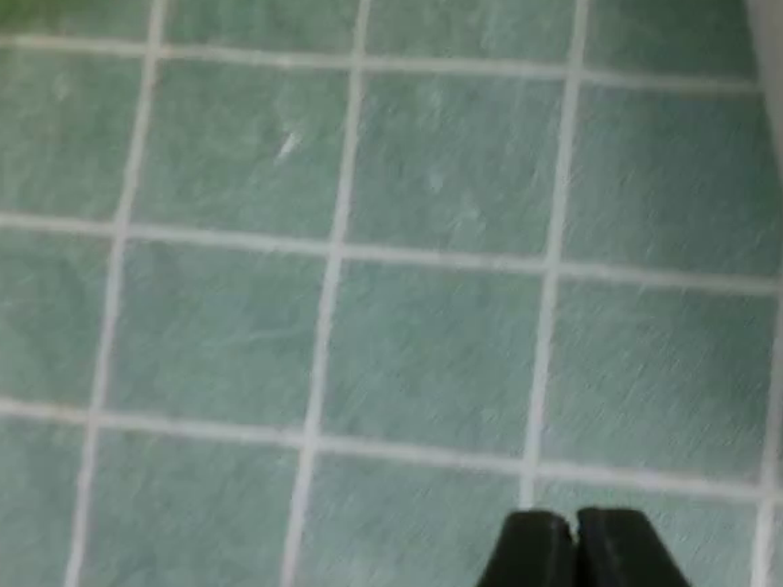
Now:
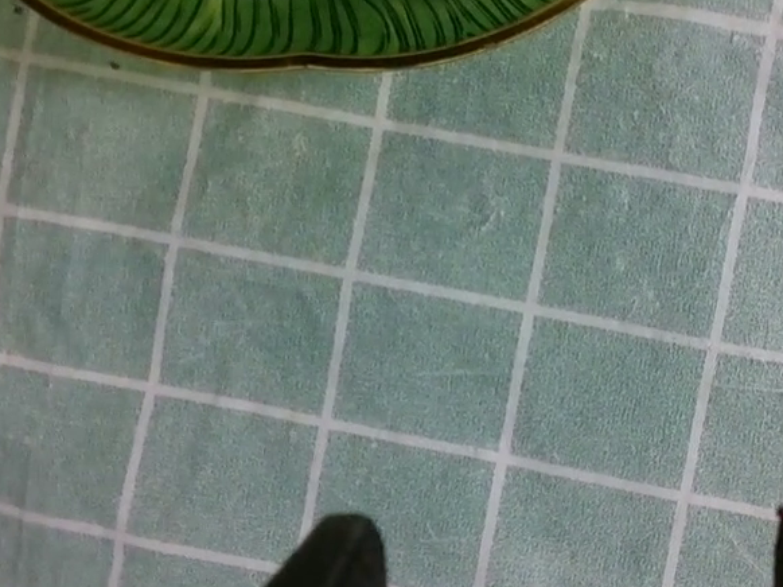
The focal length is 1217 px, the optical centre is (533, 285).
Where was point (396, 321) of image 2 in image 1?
[176, 281]
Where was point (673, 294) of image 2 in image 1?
[499, 209]
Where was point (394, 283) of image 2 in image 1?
[174, 235]
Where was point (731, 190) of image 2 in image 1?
[558, 76]
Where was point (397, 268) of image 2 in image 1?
[177, 217]
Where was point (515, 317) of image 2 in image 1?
[319, 261]
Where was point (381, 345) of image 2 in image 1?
[160, 312]
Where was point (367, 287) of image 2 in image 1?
[142, 244]
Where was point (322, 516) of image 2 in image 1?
[93, 537]
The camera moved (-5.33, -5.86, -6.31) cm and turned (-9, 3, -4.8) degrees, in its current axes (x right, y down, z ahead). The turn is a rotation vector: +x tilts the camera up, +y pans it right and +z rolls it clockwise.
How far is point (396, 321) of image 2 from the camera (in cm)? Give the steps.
Match in image 1: (176, 281)
Lens distortion: small
Corrected for the turn = (176, 281) rotated by (9, -3, 4.8) degrees = (109, 53)
Shift in x = 109 - 396 = -287 px
Pixels from centre = 109 - 533 = -424 px
Depth = (focal length * move right - pixels from centre * move ahead) / shift = (1217 * (-5.33) - (-424) * (-6.31)) / (-287) = (-6486.61 - 2675.44) / (-287) = -9162.05 / (-287) = 31.9 cm
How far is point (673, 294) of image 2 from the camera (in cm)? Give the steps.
Match in image 1: (499, 209)
Lens distortion: small
Corrected for the turn = (499, 209) rotated by (9, -3, 4.8) degrees = (448, 8)
Shift in y = 8 - 294 = -286 px
Pixels from centre = 8 - 285 = -277 px
Depth = (focal length * move down - pixels from centre * move ahead) / shift = (1217 * (-5.86) - (-277) * (-6.31)) / (-286) = (-7131.62 - 1747.87) / (-286) = -8879.49 / (-286) = 31.0 cm
